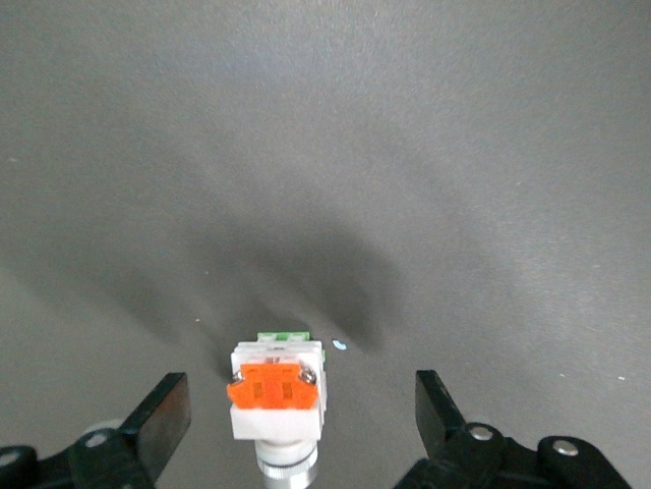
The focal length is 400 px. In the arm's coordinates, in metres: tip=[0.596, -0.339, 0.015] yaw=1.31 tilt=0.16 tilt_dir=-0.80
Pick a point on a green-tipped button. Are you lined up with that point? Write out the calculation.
Green-tipped button: pixel (277, 392)
Where the gripper would land: (303, 398)
Gap right in the image ≈ -0.009 m
Gap up in the image ≈ 0.008 m
Image right, in the arm's axes = (cos(yaw), sin(yaw)) = (cos(1.31), sin(1.31)) = (0.258, 0.966)
Image up, in the arm's axes = (-sin(yaw), cos(yaw)) = (-0.966, 0.258)
Move = gap right · image right + gap up · image up = -0.009 · (0.258, 0.966) + 0.008 · (-0.966, 0.258) = (-0.010, -0.007) m
Target = tip + move = (0.596, -0.339) + (-0.010, -0.007) = (0.586, -0.346) m
Length of the move = √((-0.010)² + (-0.007)²) = 0.012 m
Lined up (within 0.02 m)? 0.012 < 0.02, so yes
